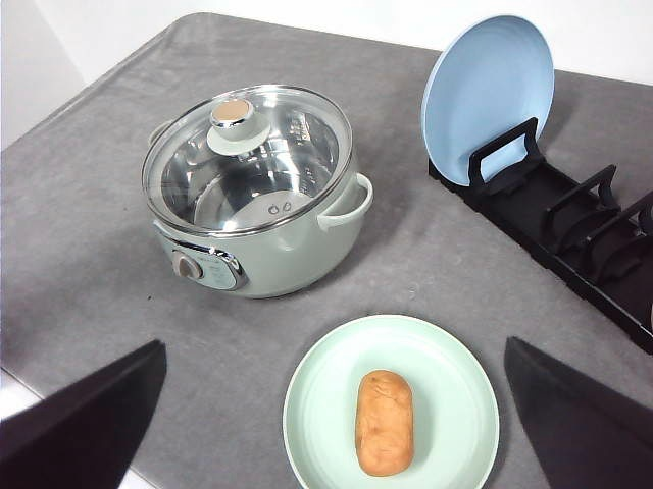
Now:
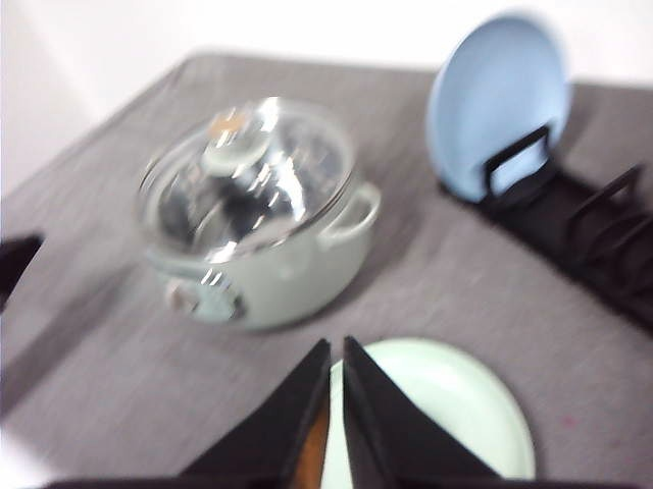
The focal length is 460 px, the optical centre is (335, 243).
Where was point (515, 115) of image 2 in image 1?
[506, 107]
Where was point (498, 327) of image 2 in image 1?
[475, 305]
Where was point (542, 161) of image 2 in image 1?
[525, 152]
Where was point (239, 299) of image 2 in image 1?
[241, 271]
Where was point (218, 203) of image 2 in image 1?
[218, 176]
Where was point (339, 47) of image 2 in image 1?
[338, 17]
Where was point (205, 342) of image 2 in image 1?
[206, 307]
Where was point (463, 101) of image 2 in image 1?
[459, 91]
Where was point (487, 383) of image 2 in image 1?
[462, 355]
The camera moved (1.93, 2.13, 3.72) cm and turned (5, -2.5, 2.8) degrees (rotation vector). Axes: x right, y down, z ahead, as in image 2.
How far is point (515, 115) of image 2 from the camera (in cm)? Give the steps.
Match in image 1: (506, 107)
Lens distortion: small
Without the rotation = (506, 107) rotated by (-5, 2.5, -2.8) degrees = (519, 139)
Disparity in y = 139 - 115 = 24 px
Pixels from centre = 139 - 243 = -104 px
Depth = (focal length · move down - pixels from centre · move ahead) / disparity = (460 · 2.13 - (-104) · 3.72) / 24 = (979.8 - (-386.88)) / 24 = 1366.68 / 24 = 56.9 cm
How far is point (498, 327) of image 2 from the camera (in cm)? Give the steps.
Match in image 1: (475, 305)
Lens distortion: small
Without the rotation = (475, 305) rotated by (-5, 2.5, -2.8) degrees = (504, 340)
Disparity in y = 340 - 327 = 13 px
Pixels from centre = 340 - 243 = 97 px
Depth = (focal length · move down - pixels from centre · move ahead) / disparity = (460 · 2.13 - 97 · 3.72) / 13 = (979.8 - 360.84) / 13 = 618.96 / 13 = 47.6 cm
